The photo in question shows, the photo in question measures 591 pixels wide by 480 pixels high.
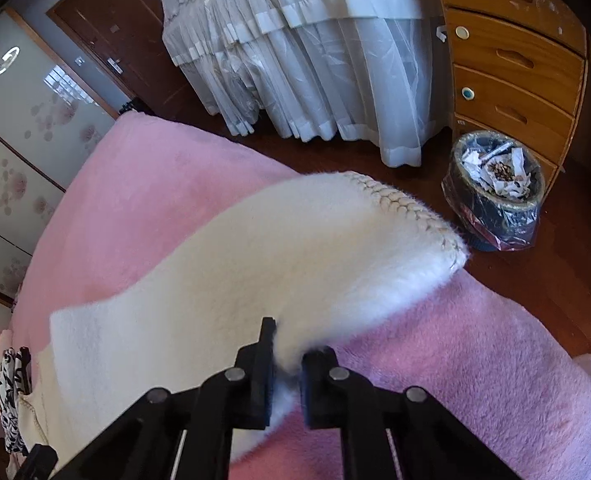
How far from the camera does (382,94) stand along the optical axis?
1.813ft

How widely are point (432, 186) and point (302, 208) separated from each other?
0.671 metres

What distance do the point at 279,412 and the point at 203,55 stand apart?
1.266m

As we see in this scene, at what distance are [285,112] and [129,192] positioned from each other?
692 millimetres

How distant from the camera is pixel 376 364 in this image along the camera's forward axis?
0.105 meters

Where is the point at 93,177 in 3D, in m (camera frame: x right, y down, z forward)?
(-0.597, -0.202, 0.561)

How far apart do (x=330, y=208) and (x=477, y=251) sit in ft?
1.915

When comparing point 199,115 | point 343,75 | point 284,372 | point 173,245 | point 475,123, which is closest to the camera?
point 284,372

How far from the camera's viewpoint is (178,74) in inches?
78.04

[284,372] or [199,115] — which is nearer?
[284,372]

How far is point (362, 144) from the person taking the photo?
0.851 meters

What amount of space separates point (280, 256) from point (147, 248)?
6.31 inches

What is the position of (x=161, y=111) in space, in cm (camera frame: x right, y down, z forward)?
(-135.1, -135.4, 210.4)

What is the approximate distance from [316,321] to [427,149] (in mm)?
855

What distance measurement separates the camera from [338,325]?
0.101 meters

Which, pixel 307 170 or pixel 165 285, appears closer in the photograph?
pixel 165 285

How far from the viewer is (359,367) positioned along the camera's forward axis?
0.107 metres

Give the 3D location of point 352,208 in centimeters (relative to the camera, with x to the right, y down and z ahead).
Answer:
(3.3, -1.8, 14.6)

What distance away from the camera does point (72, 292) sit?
11.19 inches

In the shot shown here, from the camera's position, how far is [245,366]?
8.2 centimetres

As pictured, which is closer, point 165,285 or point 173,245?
point 165,285

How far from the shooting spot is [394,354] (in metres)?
0.104

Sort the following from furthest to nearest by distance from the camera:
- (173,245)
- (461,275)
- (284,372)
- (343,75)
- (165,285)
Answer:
(343,75) > (173,245) > (165,285) > (461,275) > (284,372)
